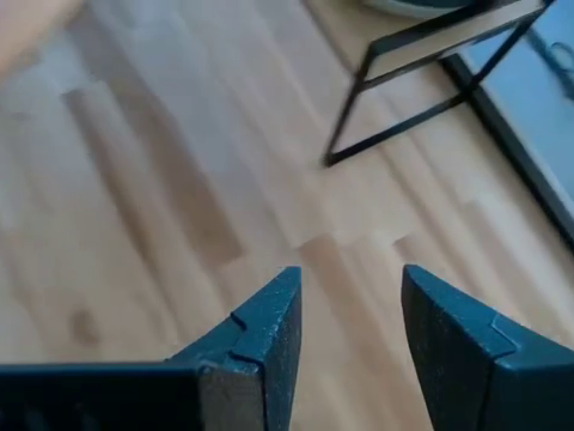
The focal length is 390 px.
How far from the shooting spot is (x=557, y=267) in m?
0.416

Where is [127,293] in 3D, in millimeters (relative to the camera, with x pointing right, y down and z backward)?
(-142, 70, -359)

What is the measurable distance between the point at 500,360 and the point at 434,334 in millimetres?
23

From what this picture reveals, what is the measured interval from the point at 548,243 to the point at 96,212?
1.578 feet

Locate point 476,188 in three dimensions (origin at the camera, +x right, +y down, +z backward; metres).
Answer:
(0.219, -0.031, -0.432)

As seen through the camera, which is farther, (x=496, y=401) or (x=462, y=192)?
(x=462, y=192)

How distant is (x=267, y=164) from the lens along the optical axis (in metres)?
0.411

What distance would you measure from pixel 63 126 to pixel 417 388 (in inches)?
16.81

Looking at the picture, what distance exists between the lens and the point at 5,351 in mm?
336

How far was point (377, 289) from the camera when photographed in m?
0.386

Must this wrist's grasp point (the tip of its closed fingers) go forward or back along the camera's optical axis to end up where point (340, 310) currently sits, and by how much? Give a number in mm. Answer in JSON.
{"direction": "forward", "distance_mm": 268}

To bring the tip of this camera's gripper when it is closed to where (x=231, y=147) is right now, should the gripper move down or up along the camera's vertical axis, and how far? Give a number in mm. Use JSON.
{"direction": "up", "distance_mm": 89}

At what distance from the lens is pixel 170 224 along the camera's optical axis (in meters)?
0.381

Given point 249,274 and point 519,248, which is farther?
point 519,248

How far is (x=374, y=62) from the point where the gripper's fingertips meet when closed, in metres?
0.197

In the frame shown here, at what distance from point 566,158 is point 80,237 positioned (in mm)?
1790

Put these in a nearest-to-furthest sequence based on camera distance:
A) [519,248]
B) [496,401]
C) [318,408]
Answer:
[496,401] < [318,408] < [519,248]

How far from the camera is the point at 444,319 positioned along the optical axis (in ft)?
0.248

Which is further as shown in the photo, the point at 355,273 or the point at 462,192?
the point at 462,192

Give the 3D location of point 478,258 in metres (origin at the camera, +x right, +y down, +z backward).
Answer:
(0.210, 0.046, -0.408)

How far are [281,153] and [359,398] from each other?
0.253m

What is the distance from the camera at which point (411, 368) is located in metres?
0.368

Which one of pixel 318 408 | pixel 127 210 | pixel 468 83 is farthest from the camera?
pixel 468 83

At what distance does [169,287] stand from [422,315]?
0.313m

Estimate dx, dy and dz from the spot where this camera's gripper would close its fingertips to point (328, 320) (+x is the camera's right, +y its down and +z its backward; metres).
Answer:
(0.021, 0.082, -0.264)

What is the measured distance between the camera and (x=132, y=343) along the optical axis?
1.142ft

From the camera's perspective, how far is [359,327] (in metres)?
0.373
